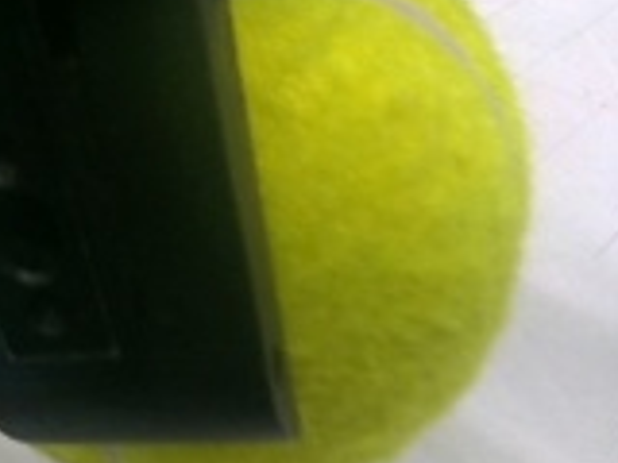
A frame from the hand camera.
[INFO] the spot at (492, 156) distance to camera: 3 inches
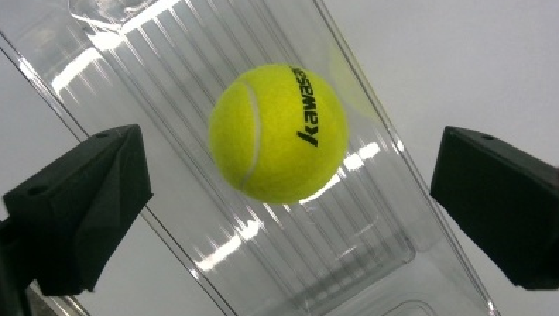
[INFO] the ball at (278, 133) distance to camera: 5 inches
